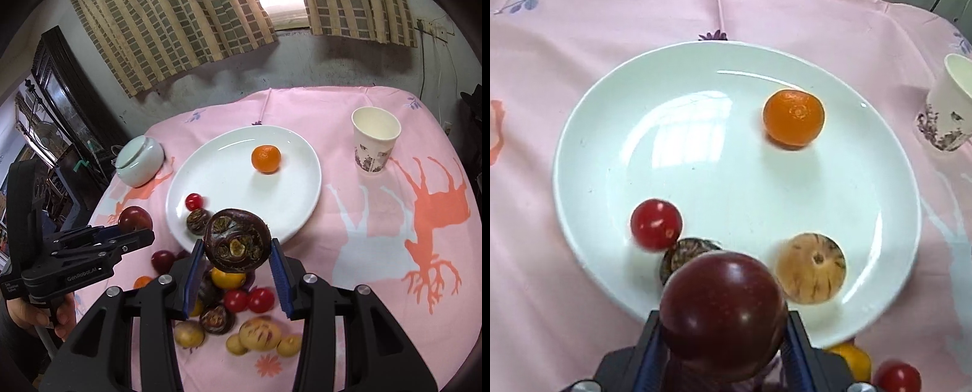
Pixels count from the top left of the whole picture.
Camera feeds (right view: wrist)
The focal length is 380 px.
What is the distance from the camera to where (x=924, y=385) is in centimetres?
21.6

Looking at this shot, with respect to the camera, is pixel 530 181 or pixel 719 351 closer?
pixel 719 351

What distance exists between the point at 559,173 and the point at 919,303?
26.2 cm

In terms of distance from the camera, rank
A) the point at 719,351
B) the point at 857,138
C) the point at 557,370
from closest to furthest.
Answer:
the point at 719,351
the point at 557,370
the point at 857,138

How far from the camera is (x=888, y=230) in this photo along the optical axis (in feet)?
0.850

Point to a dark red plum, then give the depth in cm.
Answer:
(723, 310), 9.8 cm

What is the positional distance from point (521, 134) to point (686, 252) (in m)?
0.161

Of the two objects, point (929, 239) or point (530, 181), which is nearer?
point (530, 181)

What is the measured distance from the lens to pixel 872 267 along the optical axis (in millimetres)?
243

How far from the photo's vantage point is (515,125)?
0.256m

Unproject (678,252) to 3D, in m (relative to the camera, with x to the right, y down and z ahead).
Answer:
(-0.029, 0.031, 0.208)

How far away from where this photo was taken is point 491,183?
0.765 feet

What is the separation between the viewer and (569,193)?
21.6 centimetres

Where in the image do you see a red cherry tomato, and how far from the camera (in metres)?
(656, 224), 0.211 metres

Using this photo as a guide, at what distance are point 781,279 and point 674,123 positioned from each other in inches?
5.78

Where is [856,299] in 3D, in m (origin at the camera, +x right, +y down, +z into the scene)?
(0.080, 0.064, 0.224)

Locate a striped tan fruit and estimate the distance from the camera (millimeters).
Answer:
(812, 267), 205 millimeters

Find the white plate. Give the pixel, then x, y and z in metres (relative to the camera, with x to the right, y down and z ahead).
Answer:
(723,103), at (-0.006, -0.076, 0.305)

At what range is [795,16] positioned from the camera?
1.305ft

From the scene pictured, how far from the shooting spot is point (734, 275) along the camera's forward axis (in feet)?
0.342

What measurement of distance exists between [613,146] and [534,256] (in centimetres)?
9.6
